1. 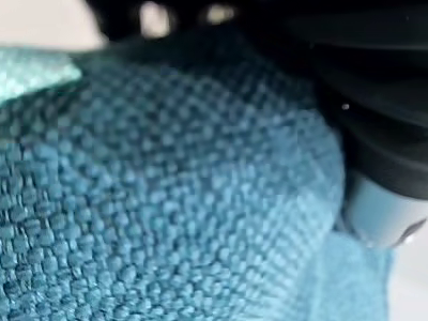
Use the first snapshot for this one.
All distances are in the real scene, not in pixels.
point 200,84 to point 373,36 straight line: 30 mm
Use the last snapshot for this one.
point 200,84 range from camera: 62 mm
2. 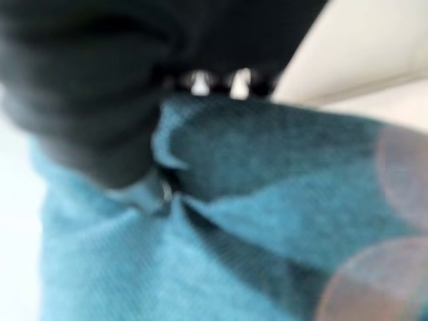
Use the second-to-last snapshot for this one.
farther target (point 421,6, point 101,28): point 101,28
